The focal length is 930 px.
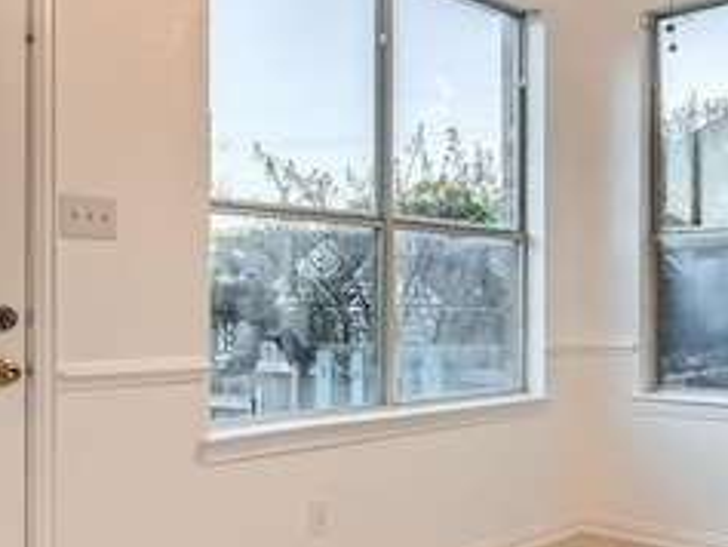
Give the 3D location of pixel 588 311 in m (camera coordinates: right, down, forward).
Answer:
(1.10, 0.19, 4.42)

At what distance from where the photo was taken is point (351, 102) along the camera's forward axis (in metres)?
3.65

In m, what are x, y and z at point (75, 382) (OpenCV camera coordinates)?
(-0.80, 0.31, 2.66)

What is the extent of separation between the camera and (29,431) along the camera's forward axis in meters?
2.56

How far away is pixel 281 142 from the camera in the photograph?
11.1 feet

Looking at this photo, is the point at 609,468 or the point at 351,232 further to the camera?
the point at 609,468

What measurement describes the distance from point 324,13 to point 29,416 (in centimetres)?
185

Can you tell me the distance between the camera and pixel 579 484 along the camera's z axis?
4395mm

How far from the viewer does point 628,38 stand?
4350mm

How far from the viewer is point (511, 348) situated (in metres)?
4.29

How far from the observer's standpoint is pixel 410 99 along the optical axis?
153 inches

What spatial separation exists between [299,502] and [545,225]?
181 centimetres

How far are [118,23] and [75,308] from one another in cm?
85

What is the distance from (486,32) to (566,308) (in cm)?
133

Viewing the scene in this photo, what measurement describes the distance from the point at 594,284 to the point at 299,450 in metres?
1.87

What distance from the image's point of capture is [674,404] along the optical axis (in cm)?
408

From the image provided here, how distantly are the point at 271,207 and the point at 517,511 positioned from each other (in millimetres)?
1825

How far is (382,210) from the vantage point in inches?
146

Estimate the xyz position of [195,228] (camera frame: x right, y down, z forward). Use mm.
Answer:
(-516, -130, 2966)
